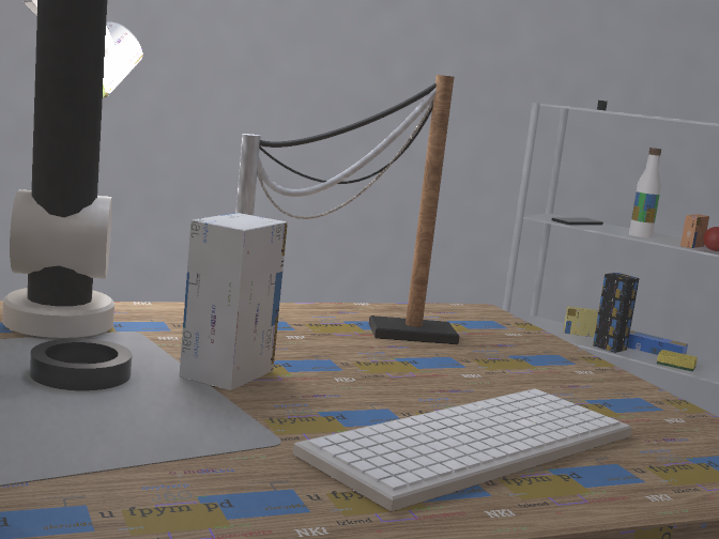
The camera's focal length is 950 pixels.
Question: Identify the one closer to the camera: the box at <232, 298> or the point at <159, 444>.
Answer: point at <159, 444>

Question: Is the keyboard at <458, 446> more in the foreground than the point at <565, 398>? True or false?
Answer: True

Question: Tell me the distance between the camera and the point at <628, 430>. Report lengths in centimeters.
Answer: 101.4

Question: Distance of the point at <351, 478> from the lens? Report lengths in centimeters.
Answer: 81.2

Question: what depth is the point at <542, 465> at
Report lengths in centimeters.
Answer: 91.6

